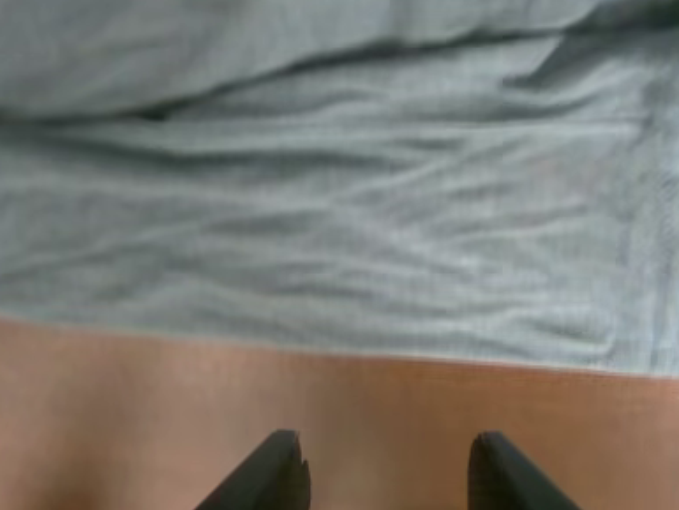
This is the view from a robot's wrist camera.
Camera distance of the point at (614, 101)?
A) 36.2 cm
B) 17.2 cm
B
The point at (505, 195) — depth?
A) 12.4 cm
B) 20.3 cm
B
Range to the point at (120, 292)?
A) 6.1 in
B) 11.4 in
B
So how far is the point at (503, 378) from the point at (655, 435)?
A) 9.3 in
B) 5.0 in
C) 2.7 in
C
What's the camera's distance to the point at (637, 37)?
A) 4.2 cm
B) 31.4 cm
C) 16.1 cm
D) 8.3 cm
C
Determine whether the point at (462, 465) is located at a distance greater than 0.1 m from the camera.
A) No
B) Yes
B
